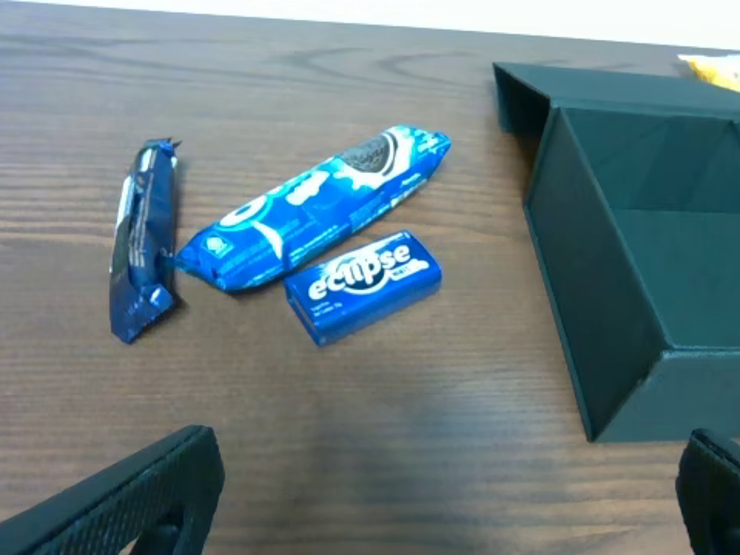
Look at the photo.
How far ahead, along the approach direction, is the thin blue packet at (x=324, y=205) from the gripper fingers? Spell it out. Two hundred one millimetres.
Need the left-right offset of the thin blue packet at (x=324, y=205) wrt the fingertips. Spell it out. Sixty-eight millimetres to the left.
